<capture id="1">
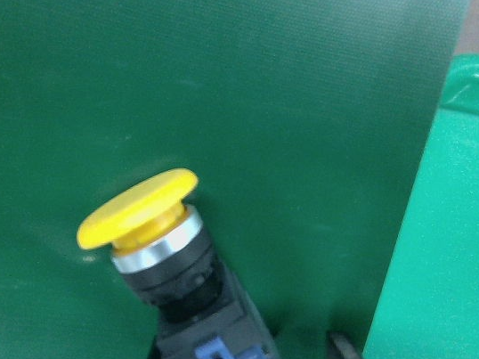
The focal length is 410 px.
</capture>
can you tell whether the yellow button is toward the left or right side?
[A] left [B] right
A

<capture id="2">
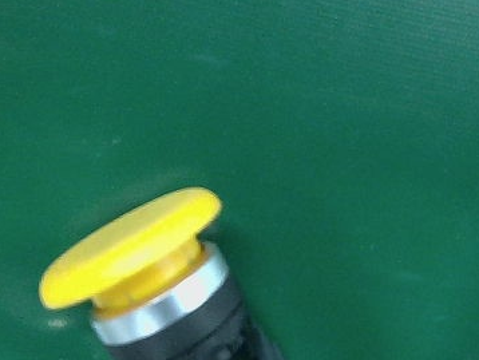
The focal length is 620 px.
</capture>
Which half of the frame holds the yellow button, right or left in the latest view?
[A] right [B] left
B

